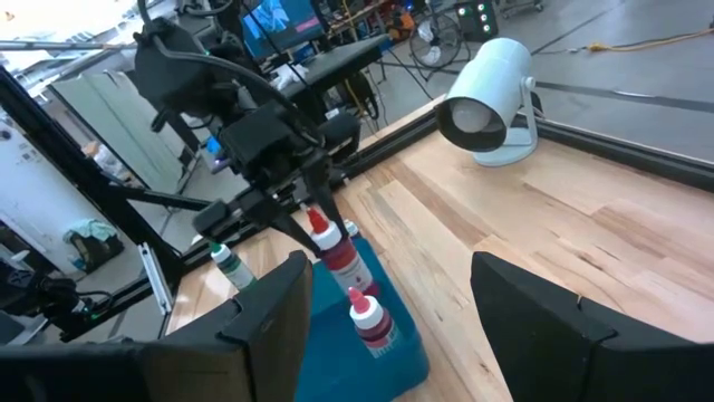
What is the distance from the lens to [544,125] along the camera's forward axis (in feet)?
1.920

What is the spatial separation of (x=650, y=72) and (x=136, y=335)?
2.953 metres

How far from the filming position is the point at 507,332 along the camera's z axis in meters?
0.086

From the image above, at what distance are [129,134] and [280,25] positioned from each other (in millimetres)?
3612

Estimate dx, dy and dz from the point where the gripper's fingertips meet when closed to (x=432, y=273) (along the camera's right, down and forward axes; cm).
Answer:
(8.4, 7.0, 35.6)

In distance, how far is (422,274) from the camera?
0.471 m

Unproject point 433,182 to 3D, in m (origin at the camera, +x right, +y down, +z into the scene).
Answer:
(0.132, -0.037, 0.637)

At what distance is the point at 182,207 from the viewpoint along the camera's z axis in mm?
734

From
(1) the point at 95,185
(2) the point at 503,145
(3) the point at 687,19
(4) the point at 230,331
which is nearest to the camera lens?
(4) the point at 230,331

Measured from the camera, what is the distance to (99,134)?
3.608m

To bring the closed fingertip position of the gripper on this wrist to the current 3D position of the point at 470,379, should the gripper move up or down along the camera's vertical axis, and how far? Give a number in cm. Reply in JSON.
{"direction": "down", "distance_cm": 14.4}

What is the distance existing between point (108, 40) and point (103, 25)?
164mm

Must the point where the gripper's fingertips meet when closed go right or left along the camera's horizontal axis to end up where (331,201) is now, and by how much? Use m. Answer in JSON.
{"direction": "left", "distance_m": 0.036}

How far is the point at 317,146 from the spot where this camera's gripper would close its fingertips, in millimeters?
262

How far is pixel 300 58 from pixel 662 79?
212.6 cm

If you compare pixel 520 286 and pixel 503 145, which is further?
pixel 503 145

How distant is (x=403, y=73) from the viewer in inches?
165.16

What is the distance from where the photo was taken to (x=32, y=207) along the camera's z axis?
137.02 inches

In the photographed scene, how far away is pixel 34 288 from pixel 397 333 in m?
0.793

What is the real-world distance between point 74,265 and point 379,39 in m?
4.013

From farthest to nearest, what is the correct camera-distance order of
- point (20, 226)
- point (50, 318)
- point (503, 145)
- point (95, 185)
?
1. point (20, 226)
2. point (50, 318)
3. point (95, 185)
4. point (503, 145)

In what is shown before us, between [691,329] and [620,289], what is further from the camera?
[620,289]

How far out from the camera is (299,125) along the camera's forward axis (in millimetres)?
330

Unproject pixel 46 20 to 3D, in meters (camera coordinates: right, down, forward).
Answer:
(-3.337, -1.957, 3.850)

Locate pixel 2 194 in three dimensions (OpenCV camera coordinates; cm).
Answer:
(-331.2, -8.3, 335.1)

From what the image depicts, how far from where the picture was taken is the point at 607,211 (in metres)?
0.416
